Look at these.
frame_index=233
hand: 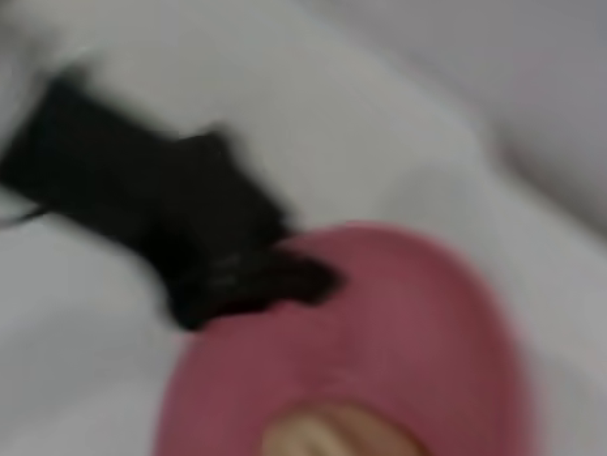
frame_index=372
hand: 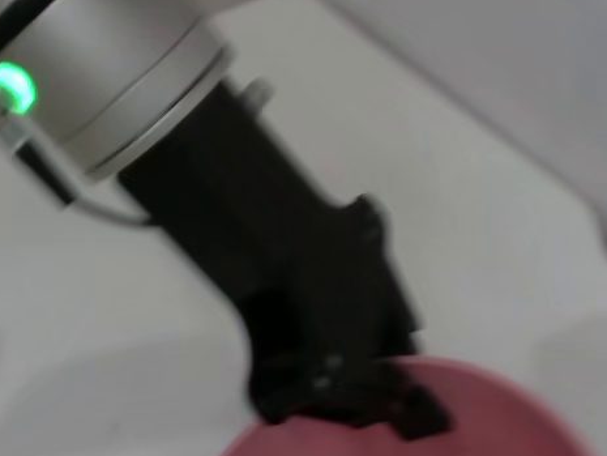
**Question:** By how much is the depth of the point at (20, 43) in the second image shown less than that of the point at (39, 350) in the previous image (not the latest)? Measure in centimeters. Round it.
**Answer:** 26 cm

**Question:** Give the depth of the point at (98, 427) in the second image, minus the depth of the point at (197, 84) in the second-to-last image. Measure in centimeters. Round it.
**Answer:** -16 cm

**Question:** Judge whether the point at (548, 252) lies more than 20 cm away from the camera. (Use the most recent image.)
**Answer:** yes

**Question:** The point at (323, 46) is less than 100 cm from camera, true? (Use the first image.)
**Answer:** yes

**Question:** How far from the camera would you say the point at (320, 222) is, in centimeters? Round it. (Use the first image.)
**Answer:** 50 cm

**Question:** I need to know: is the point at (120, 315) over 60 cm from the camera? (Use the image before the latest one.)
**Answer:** no

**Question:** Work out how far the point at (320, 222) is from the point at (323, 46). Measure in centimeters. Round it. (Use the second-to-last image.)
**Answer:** 15 cm

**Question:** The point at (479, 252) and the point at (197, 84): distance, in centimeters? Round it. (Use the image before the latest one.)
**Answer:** 24 cm

